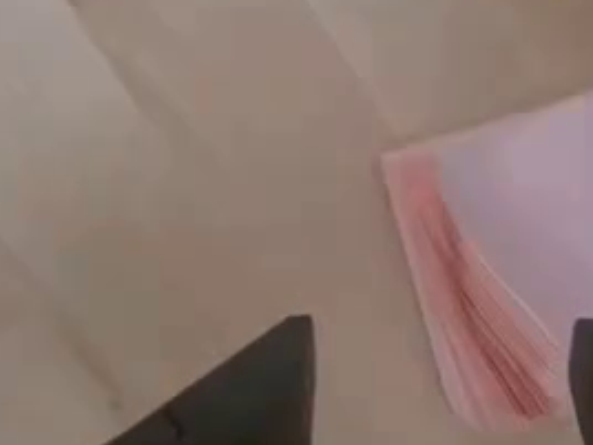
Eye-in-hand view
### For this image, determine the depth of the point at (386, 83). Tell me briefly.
Somewhere near 184 millimeters.

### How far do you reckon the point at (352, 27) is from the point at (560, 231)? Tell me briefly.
Somewhere around 79 millimeters.

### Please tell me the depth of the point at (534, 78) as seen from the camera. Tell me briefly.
That's 188 millimeters.

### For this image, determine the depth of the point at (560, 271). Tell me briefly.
Roughly 194 millimeters from the viewpoint.

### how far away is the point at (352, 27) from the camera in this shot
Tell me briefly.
Estimated at 182 millimeters.

